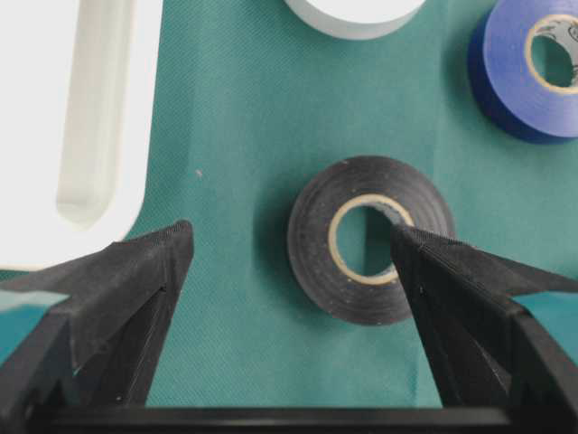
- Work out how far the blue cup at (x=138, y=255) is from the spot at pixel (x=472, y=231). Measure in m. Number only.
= Not visible.
- Point to the black tape, then give the depth in m.
= (x=312, y=245), 0.234 m
- What's the distance between the spot at pixel (x=336, y=98) and the white roll at (x=351, y=14) (m)? Number only.
= 0.036
